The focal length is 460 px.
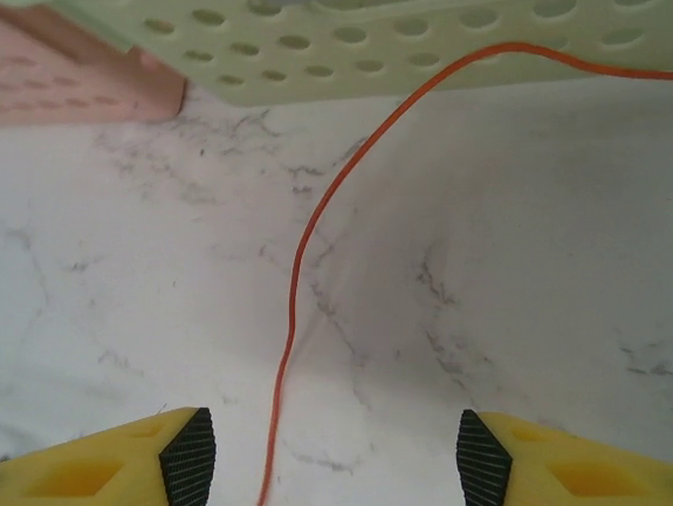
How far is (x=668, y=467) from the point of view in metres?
0.067

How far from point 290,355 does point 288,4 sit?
0.337 ft

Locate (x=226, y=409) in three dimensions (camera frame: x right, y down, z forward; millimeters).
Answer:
(-37, 52, 154)

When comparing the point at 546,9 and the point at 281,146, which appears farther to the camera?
the point at 281,146

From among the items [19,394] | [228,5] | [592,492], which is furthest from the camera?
[19,394]

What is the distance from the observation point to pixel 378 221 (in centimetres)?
14.3

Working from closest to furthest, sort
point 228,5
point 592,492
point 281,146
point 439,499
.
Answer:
point 592,492
point 228,5
point 439,499
point 281,146

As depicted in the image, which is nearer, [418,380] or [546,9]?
[546,9]

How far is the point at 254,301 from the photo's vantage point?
155 mm

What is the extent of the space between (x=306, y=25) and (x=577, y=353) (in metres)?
0.104

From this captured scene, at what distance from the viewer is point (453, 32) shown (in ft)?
0.337

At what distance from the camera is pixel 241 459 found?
0.489 feet

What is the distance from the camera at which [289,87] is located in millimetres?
143

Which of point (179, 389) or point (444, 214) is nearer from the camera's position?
point (444, 214)

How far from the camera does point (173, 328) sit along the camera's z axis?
0.166 meters

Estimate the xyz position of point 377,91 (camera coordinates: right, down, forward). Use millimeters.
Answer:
(13, -50, 143)

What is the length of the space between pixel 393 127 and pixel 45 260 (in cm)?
15.9

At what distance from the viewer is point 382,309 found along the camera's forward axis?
5.46 inches

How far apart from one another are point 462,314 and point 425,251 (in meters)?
0.021

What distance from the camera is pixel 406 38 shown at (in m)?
0.107

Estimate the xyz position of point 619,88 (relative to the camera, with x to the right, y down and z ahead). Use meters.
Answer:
(0.075, -0.044, 0.122)

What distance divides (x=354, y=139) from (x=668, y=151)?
8.6 cm

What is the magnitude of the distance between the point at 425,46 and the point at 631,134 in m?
0.059
